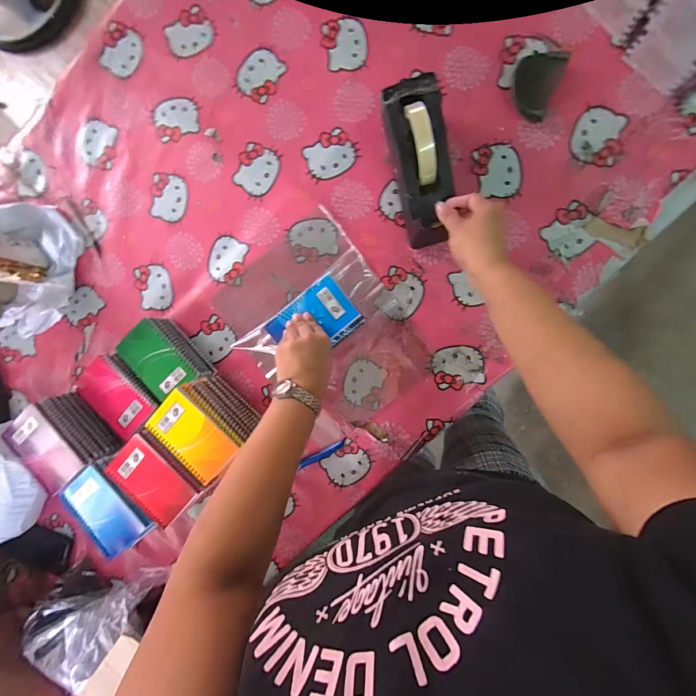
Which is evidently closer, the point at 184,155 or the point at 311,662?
the point at 311,662

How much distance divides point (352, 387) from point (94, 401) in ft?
1.494

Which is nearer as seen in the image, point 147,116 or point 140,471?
point 140,471

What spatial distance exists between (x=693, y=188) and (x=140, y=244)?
34.36 inches

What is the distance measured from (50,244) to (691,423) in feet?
5.818

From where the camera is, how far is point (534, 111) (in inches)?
19.89

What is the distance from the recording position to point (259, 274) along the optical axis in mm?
583

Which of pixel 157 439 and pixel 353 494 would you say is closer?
pixel 157 439

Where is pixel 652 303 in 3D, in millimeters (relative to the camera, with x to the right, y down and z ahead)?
(981, -142, 1090)

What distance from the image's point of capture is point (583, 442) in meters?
0.314

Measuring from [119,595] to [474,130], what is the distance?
3.017 feet

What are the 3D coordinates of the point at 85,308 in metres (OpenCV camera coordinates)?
(-0.492, -0.074, 0.633)

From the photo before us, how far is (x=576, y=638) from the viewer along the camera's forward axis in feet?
0.508

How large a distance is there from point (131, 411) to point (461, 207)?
60.4 cm

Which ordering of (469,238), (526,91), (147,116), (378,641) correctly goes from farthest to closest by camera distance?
(147,116) > (526,91) > (469,238) > (378,641)

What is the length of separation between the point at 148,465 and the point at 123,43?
27.80 inches

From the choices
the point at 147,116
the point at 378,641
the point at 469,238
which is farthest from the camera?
the point at 147,116

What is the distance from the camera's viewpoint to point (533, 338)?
1.132 ft

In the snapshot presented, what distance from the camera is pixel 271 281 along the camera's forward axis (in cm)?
58.2

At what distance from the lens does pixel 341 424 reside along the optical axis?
578 mm

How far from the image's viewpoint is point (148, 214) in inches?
23.66

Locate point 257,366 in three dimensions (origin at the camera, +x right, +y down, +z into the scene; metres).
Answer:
(-0.158, 0.032, 0.590)

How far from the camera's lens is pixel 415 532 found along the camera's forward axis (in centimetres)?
25.2
